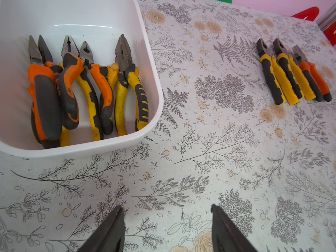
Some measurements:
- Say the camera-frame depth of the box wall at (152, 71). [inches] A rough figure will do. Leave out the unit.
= 7
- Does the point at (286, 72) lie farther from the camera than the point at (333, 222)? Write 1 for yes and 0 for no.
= 1
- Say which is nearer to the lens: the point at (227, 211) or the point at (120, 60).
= point at (227, 211)
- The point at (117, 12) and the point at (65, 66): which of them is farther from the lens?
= point at (117, 12)
